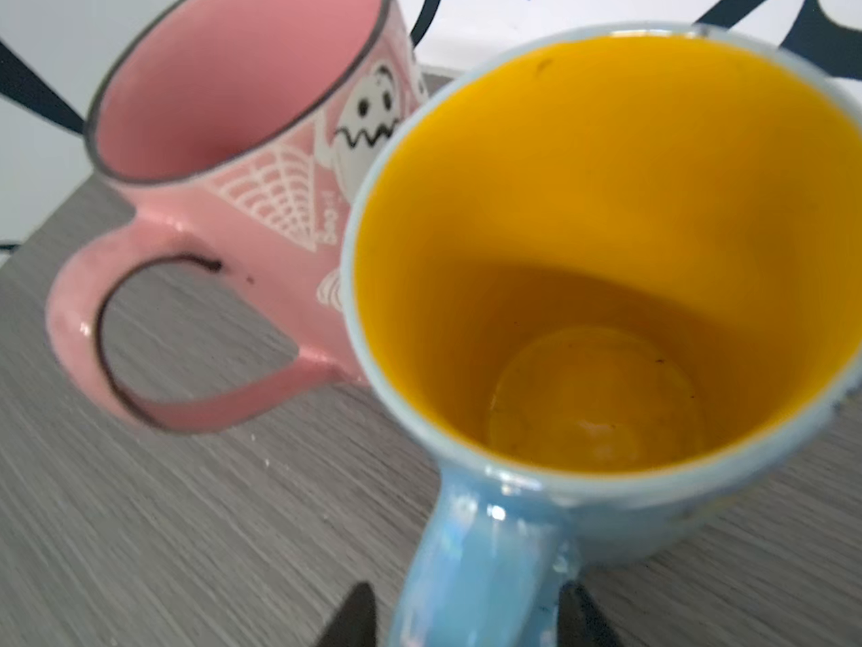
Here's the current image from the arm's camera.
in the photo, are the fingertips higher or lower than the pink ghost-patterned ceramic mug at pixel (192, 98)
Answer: Lower
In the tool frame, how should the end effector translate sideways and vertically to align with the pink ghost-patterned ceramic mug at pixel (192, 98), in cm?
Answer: Left 8.2 cm, up 8.8 cm
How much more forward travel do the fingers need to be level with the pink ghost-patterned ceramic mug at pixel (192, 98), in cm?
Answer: ~8.3 cm
